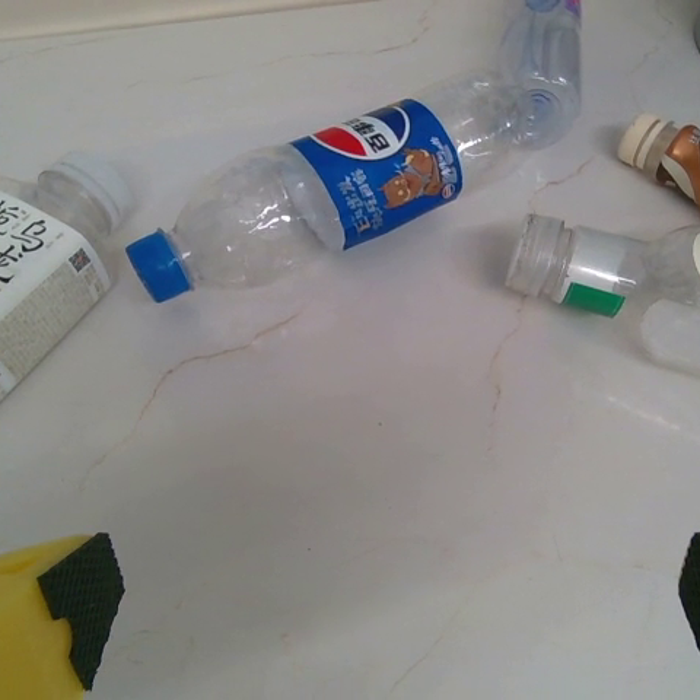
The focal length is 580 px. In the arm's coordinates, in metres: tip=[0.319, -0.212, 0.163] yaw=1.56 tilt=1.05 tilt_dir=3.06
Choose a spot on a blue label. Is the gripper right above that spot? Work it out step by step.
Blue label: at (388, 166)
Where the gripper would land: (351, 659)
Error right in the image ≈ 0.010 m
Error up in the image ≈ 0.212 m
Image right, in the arm's axes = (cos(yaw), sin(yaw)) = (cos(1.56), sin(1.56)) = (0.011, 1.000)
Image up, in the arm's axes = (-sin(yaw), cos(yaw)) = (-1.000, 0.011)
Move = error right × image right + error up × image up = 0.010 × (0.011, 1.000) + 0.212 × (-1.000, 0.011) = (-0.212, 0.012) m
Goal = tip + move = (0.319, -0.212) + (-0.212, 0.012) = (0.107, -0.200) m
Distance to move = √((-0.212)² + 0.012²) = 0.212 m
Lined up (within 0.02 m)? 0.212 ≥ 0.02, so no
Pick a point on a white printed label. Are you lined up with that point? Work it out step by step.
White printed label: at (12, 276)
Where the gripper would land: (351, 659)
Error right in the image ≈ -0.145 m
Error up in the image ≈ 0.132 m
Image right, in the arm's axes = (cos(yaw), sin(yaw)) = (cos(1.56), sin(1.56)) = (0.011, 1.000)
Image up, in the arm's axes = (-sin(yaw), cos(yaw)) = (-1.000, 0.011)
Move = error right × image right + error up × image up = -0.145 × (0.011, 1.000) + 0.132 × (-1.000, 0.011) = (-0.134, -0.144) m
Goal = tip + move = (0.319, -0.212) + (-0.134, -0.144) = (0.185, -0.356) m
Distance to move = √((-0.134)² + (-0.144)²) = 0.197 m
Lined up (within 0.02 m)? 0.197 ≥ 0.02, so no
